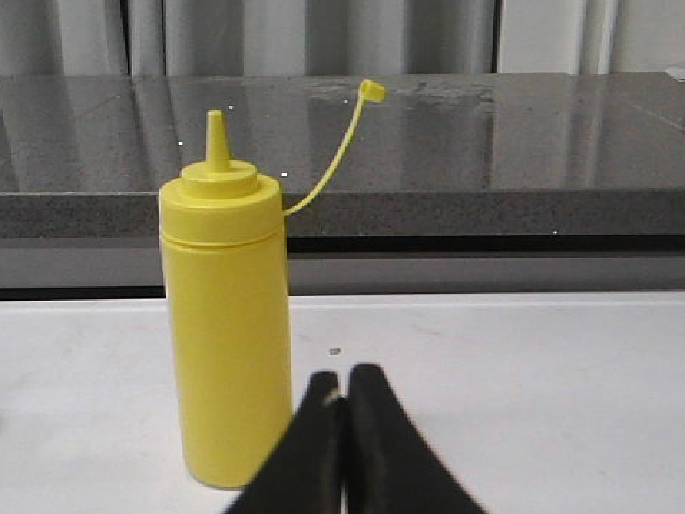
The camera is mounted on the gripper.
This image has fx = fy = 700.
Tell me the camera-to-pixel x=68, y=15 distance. Approx. 1.093 m
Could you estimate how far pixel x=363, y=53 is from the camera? Approx. 1.155 m
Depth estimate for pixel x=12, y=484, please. Approx. 0.401 m
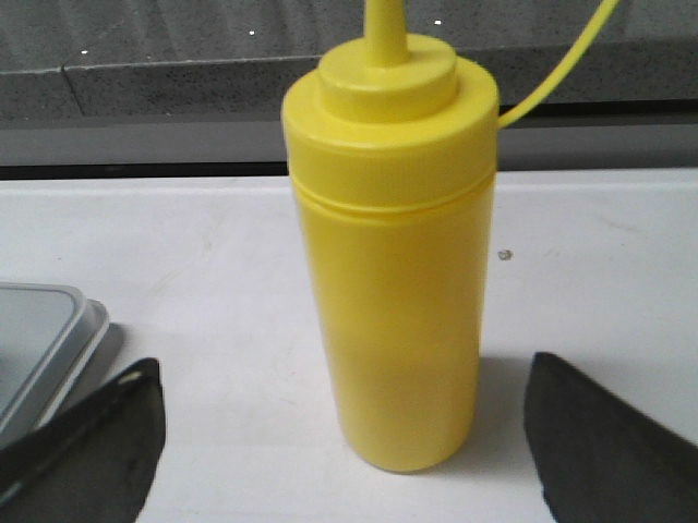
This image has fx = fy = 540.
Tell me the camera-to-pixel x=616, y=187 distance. Approx. 0.372 m
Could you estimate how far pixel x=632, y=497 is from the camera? Approx. 0.077 m
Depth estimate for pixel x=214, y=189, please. Approx. 0.425 m
